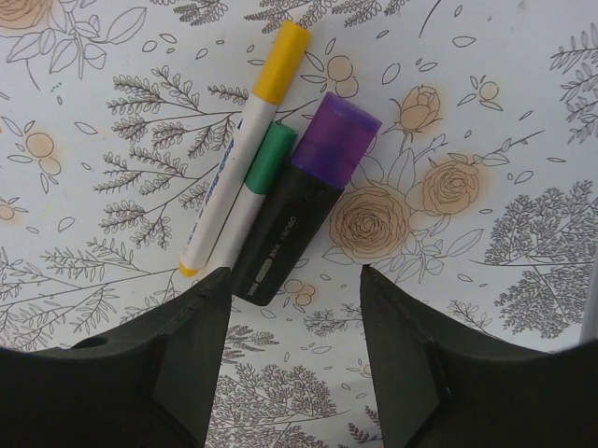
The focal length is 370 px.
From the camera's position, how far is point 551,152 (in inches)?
6.44

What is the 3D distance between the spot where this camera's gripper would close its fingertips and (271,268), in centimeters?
2.7

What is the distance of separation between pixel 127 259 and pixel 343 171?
0.390 ft

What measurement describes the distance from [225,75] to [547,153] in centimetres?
14.6

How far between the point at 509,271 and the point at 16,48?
0.247m

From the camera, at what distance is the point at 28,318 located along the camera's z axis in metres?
0.203

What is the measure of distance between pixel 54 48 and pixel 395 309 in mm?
167

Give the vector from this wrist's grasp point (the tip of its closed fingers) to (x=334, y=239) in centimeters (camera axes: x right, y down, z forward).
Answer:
(1.9, -1.4, 3.3)

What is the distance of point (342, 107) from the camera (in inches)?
5.61

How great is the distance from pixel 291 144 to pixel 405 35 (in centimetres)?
6.3

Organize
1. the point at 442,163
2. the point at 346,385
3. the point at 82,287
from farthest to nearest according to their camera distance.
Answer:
the point at 346,385 → the point at 82,287 → the point at 442,163

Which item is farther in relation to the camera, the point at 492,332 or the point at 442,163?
the point at 492,332

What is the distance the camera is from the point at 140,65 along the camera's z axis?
15.2 centimetres

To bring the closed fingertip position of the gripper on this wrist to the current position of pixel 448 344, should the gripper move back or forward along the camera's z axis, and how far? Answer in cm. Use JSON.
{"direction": "back", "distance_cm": 7.6}

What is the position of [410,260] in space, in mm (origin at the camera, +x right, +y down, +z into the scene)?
(56, 17, 186)

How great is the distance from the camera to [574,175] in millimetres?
167

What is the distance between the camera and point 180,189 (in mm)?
173

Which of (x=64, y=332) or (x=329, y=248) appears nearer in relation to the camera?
(x=329, y=248)

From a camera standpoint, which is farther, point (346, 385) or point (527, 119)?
point (346, 385)

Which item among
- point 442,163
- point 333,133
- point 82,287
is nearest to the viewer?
point 333,133

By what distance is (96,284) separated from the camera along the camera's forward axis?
0.636ft

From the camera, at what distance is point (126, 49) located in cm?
14.9

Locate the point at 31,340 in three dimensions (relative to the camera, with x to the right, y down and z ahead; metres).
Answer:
(-0.155, 0.065, 0.210)

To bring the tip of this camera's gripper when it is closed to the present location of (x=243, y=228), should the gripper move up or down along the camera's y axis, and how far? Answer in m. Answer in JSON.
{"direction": "up", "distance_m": 0.019}

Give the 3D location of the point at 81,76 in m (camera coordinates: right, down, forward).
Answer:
(-0.092, -0.064, 0.154)

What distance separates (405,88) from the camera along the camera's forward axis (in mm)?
154

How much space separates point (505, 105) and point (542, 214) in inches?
2.26
